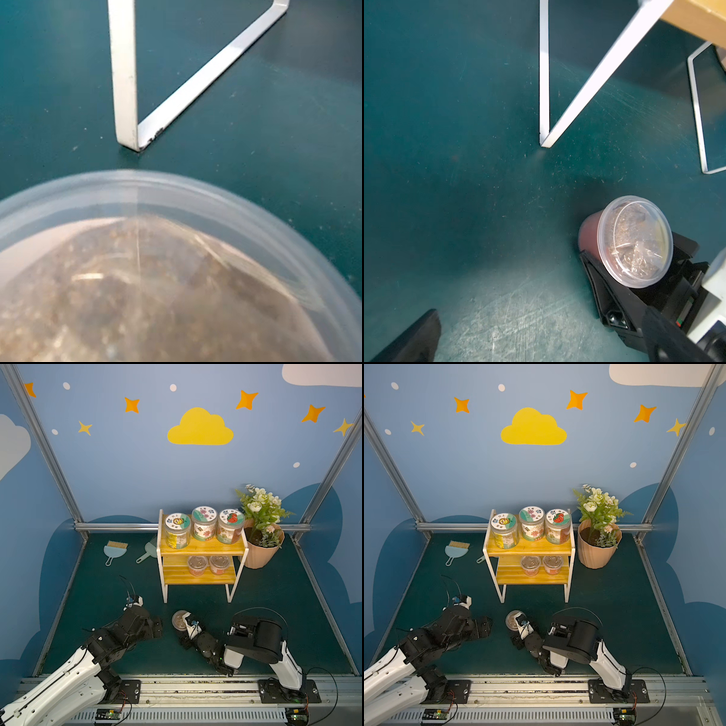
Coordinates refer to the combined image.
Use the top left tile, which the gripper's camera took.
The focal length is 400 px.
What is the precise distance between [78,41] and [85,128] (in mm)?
115

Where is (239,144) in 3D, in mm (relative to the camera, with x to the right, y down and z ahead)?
(27, -18, 212)

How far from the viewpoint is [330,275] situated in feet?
0.488

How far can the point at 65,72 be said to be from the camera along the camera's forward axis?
10.18 inches

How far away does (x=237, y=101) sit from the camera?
0.795 ft

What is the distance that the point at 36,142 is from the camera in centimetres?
20.0

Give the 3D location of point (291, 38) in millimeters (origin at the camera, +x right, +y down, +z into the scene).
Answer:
(77, -98, 312)

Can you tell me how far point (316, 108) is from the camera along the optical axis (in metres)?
0.242

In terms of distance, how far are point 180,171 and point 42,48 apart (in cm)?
16.5

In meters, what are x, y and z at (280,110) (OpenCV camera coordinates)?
(0.053, -0.037, 0.238)

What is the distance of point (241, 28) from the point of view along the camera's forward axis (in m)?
0.324

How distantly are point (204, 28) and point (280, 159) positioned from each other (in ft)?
0.514

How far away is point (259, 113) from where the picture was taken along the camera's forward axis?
0.767 feet

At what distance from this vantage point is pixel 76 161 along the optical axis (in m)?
0.192

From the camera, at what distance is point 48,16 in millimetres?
334
